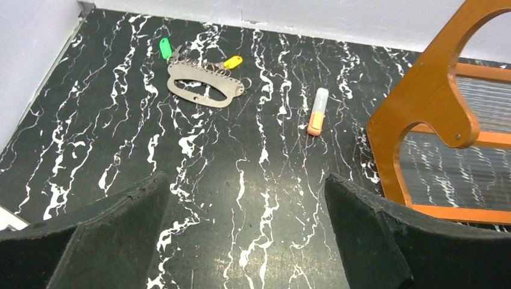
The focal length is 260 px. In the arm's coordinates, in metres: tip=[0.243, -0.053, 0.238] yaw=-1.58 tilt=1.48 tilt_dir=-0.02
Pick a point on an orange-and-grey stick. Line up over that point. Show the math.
Orange-and-grey stick: at (317, 111)
Spot straight below the gripper: (222, 258)
Offset right in the picture ≈ 0.157 m
Offset up in the picture ≈ 0.254 m
Picture right, in the arm's axes = (cos(yaw), sin(yaw)) = (cos(-1.58), sin(-1.58)) = (-0.009, -1.000)
Picture up, in the arm's axes = (-sin(yaw), cos(yaw)) = (1.000, -0.009)
Move = offset right × picture right + offset up × picture up = 0.157 × (-0.009, -1.000) + 0.254 × (1.000, -0.009) = (0.253, -0.159) m
New position = tip + move = (0.243, -0.053) + (0.253, -0.159) = (0.496, -0.212) m
Length of the move = √(0.253² + (-0.159)²) = 0.299 m
Lined up already (within 0.02 m)? 0.299 ≥ 0.02, so no
